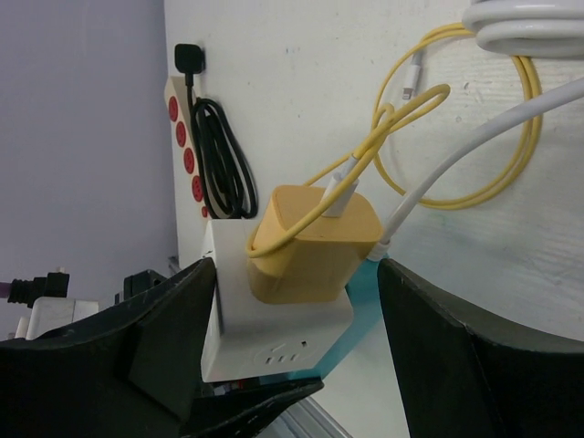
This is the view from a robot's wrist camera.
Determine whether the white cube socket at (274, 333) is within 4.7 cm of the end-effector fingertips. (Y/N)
Y
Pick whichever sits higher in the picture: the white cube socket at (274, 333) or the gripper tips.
the gripper tips
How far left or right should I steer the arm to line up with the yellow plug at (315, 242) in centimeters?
right 0.7
